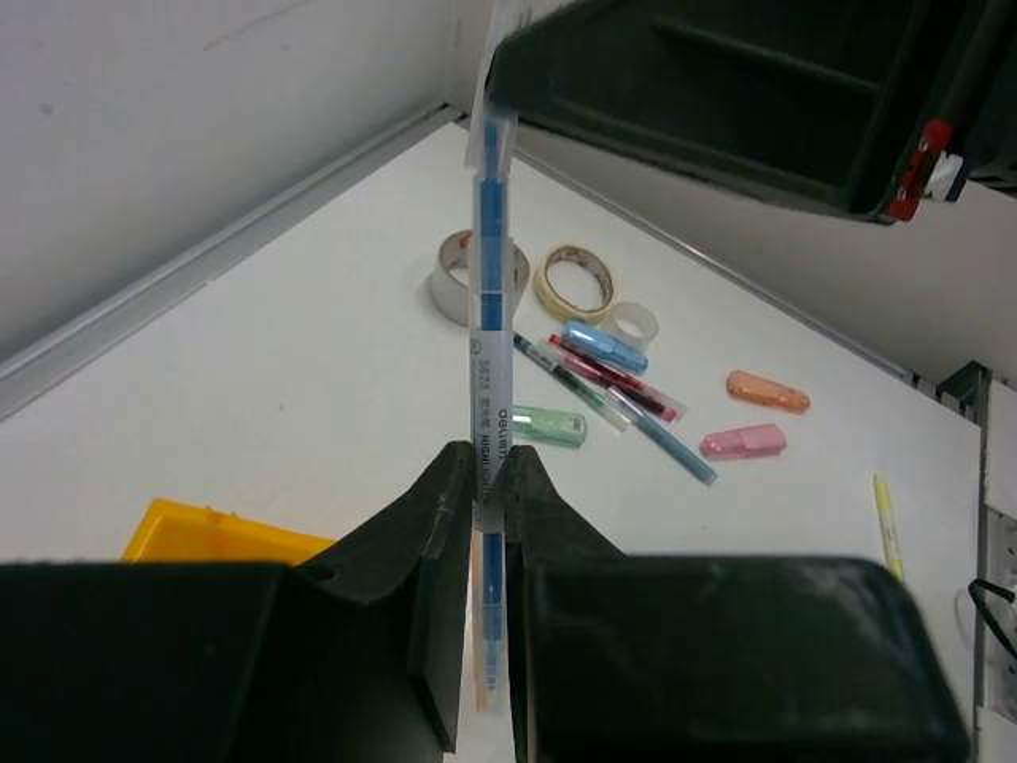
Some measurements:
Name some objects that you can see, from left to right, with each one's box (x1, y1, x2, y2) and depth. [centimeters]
1. yellow plastic bin: [122, 499, 334, 564], 33.1 cm
2. clear tape roll: [429, 230, 531, 327], 54.5 cm
3. green highlighter: [513, 405, 588, 448], 50.7 cm
4. clear tape roll: [534, 246, 617, 324], 59.2 cm
5. red pen: [548, 335, 686, 423], 55.8 cm
6. blue highlighter: [563, 321, 648, 375], 57.3 cm
7. clear tape roll: [602, 302, 659, 351], 61.6 cm
8. pink highlighter: [701, 424, 787, 459], 55.9 cm
9. orange highlighter: [726, 370, 810, 413], 59.4 cm
10. yellow pen: [874, 474, 904, 582], 52.8 cm

